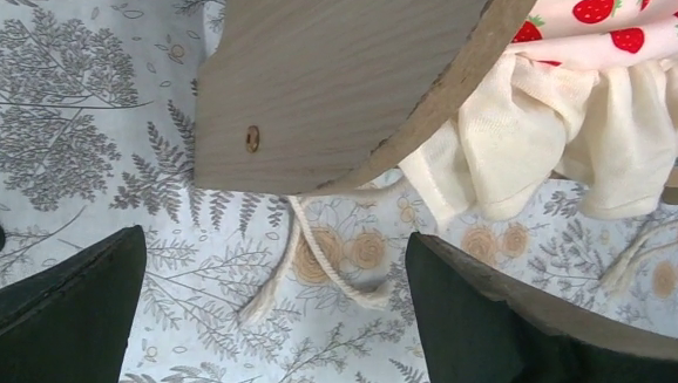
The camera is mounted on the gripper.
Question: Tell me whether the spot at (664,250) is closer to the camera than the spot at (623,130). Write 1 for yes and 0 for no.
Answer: 0

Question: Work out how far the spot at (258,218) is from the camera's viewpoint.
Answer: 32.1 centimeters

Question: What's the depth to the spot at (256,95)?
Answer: 21.5 centimeters

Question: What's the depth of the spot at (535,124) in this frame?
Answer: 23.0 centimeters

